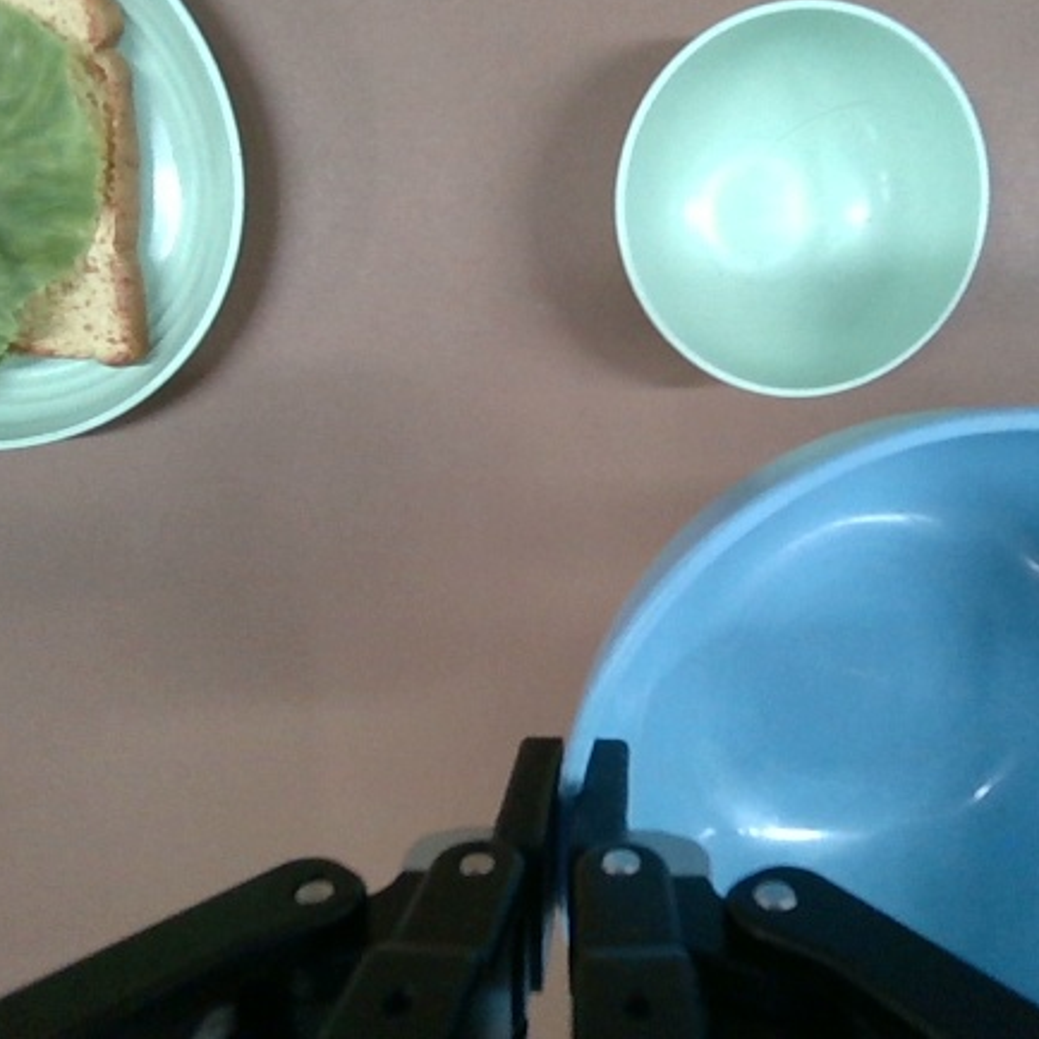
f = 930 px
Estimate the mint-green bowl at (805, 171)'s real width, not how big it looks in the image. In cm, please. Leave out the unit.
13.5
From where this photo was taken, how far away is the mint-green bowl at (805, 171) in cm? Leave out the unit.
36.5
